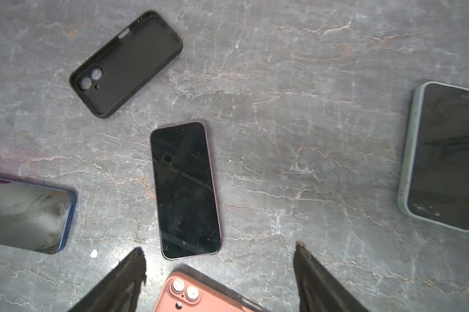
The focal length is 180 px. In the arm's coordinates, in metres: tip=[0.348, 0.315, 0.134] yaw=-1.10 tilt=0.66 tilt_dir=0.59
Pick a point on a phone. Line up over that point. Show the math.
Phone: at (186, 189)
Going straight down, the gripper lands at: (225, 221)
Error right in the picture ≈ -0.045 m
Error up in the picture ≈ 0.034 m
Picture right, in the arm's axes = (cos(yaw), sin(yaw)) = (cos(-1.10), sin(-1.10)) = (0.454, -0.891)
Picture up, in the arm's axes = (-sin(yaw), cos(yaw)) = (0.891, 0.454)
Move = error right × picture right + error up × picture up = -0.045 × (0.454, -0.891) + 0.034 × (0.891, 0.454) = (0.010, 0.056) m
Target = tip + move = (0.348, 0.315) + (0.010, 0.056) = (0.358, 0.371) m
Distance to move = √(0.010² + 0.056²) = 0.057 m
Lined up to begin with (within 0.02 m)? 0.057 ≥ 0.02, so no
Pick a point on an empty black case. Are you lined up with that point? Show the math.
Empty black case: at (125, 63)
Going straight down, the gripper lands at: (225, 221)
Error right in the picture ≈ -0.135 m
Error up in the picture ≈ 0.194 m
Picture right, in the arm's axes = (cos(yaw), sin(yaw)) = (cos(-1.10), sin(-1.10)) = (0.454, -0.891)
Picture up, in the arm's axes = (-sin(yaw), cos(yaw)) = (0.891, 0.454)
Move = error right × picture right + error up × picture up = -0.135 × (0.454, -0.891) + 0.194 × (0.891, 0.454) = (0.112, 0.208) m
Target = tip + move = (0.348, 0.315) + (0.112, 0.208) = (0.460, 0.523) m
Distance to move = √(0.112² + 0.208²) = 0.236 m
Lined up (within 0.02 m)? 0.236 ≥ 0.02, so no
